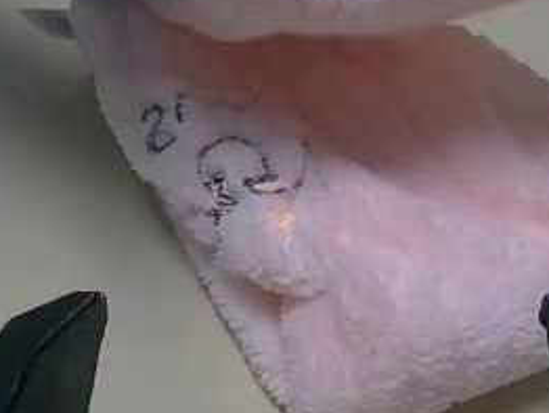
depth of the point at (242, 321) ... 20.2 centimetres.
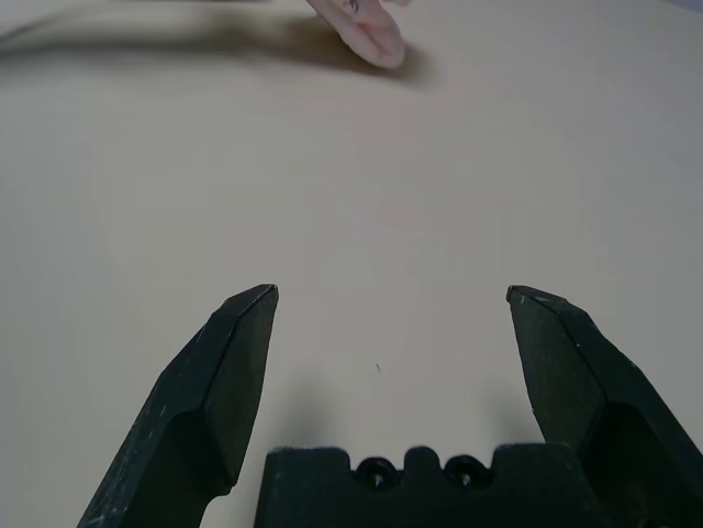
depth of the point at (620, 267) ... 23.0 centimetres.
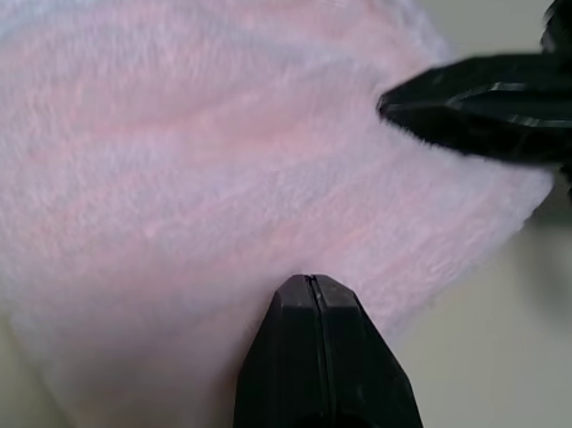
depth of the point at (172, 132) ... 13.2 centimetres.
